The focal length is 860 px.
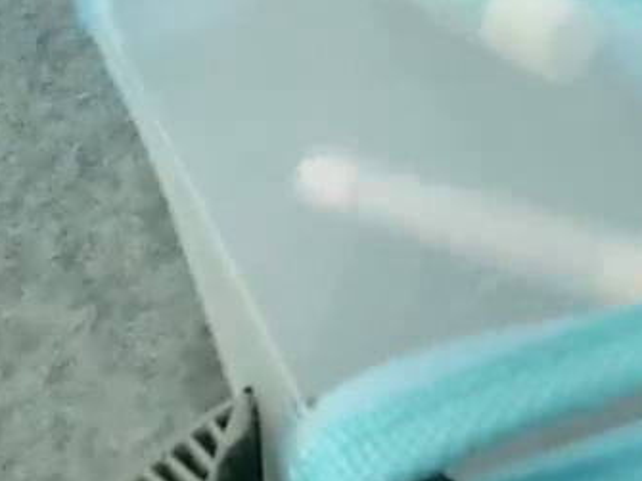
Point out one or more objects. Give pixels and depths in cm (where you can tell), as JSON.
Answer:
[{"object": "white pen", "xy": [510, 248], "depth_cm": 19.5}, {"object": "blue zip band", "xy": [608, 340]}, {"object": "marker", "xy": [510, 4], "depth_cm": 23.5}, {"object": "pouch", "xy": [510, 138], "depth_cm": 21.3}]

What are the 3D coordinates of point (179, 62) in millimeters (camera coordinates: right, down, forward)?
(-39, -49, 241)

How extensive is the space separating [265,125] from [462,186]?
54mm

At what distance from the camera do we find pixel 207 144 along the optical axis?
0.223 metres

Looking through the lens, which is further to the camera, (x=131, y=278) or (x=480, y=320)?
(x=131, y=278)

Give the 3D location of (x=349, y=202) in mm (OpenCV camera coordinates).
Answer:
(7, -9, 207)

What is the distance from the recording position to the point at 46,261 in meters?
0.227

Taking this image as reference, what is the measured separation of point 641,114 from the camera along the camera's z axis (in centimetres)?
21.3

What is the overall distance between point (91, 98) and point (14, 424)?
0.325ft

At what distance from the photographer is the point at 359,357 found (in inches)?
7.12

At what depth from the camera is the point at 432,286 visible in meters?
0.191

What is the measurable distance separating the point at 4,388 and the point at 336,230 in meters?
0.087

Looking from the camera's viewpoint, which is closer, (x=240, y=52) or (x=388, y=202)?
(x=388, y=202)

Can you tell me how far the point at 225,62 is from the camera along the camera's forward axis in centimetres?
23.9

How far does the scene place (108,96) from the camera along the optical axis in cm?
25.4

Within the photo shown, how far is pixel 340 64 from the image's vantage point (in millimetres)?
234

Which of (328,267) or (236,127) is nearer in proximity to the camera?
(328,267)

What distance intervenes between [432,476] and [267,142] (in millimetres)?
131
